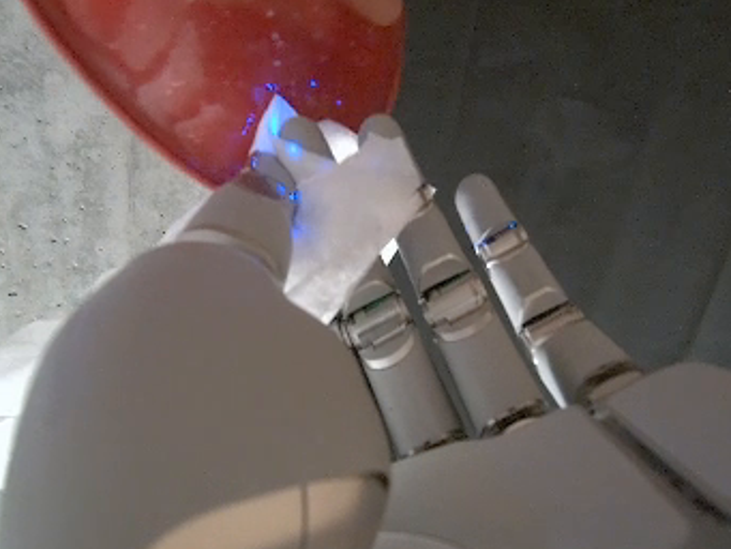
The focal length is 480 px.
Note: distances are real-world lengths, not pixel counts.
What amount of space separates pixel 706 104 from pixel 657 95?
0.126 feet

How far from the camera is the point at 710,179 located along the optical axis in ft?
1.308

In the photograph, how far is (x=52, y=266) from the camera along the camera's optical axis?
690 millimetres

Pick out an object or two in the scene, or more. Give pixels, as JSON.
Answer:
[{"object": "bowl", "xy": [204, 37]}, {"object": "towel", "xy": [341, 219]}]

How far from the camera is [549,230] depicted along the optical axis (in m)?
0.500

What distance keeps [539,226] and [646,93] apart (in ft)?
0.455

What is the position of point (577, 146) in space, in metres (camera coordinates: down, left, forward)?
(-0.110, -0.204, 0.474)

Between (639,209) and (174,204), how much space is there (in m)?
0.670

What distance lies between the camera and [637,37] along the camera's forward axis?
0.431 m

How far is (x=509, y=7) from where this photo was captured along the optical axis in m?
0.515

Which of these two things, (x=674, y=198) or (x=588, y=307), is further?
(x=588, y=307)

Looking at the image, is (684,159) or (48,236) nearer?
(684,159)

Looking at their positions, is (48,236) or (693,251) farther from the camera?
(48,236)

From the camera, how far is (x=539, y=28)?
1.622 feet

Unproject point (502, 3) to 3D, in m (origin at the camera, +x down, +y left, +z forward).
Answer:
(-0.252, -0.140, 0.521)

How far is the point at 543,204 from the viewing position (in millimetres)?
504

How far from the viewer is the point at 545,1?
0.488m

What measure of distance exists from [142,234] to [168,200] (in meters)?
0.066
